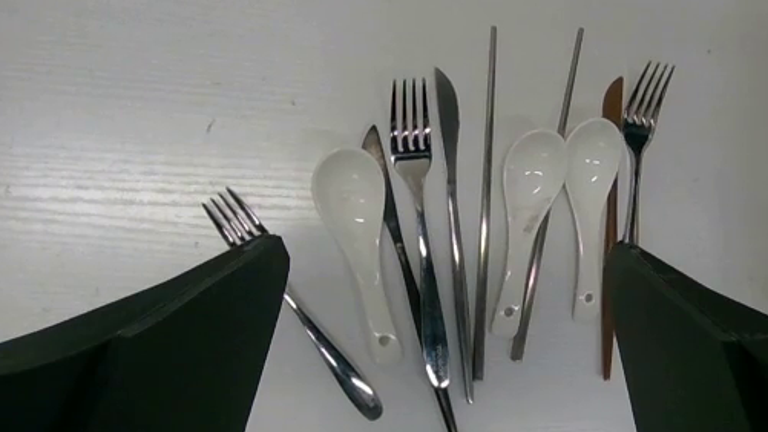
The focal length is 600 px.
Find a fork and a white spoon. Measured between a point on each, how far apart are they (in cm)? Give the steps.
Fork: at (410, 126), depth ≈ 38.4 cm
White spoon: at (535, 160), depth ≈ 38.7 cm
Difference in the image plane ≈ 8.3 cm
Depth difference = 38.7 - 38.4 = 0.3 cm
Distance = √(difference in the image plane² + depth difference²) = √(8.3² + 0.3²) = 8.3 cm
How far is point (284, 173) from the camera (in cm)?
36.1
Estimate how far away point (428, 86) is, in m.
0.390
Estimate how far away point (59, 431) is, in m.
0.070
